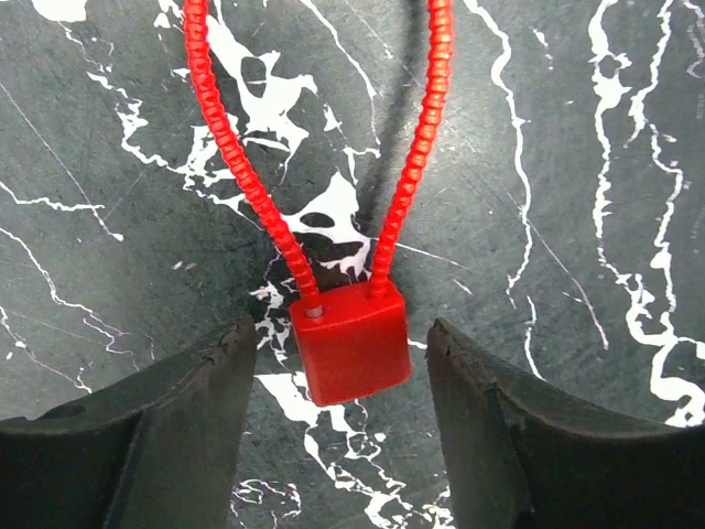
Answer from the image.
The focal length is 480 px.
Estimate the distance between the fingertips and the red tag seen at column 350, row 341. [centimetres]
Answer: Measured at the fingertips, my distance to the red tag seen at column 350, row 341 is 1.1 cm.
